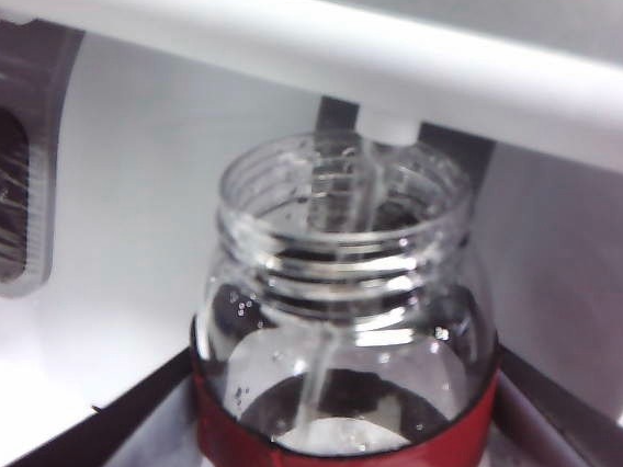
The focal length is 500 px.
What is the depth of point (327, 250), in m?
0.09
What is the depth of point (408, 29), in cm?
7.7
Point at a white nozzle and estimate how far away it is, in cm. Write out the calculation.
Location: (387, 125)
Endpoints: (356, 118), (417, 137)
Size in pixels = √((417 - 356)² + (137 - 118)²) = 64 px
True size ≈ 1.1 cm
Distance from the camera = focal length × true size / size in pixels = 500 × 1.1 / 64 = 8.6 cm
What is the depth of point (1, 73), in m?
0.12
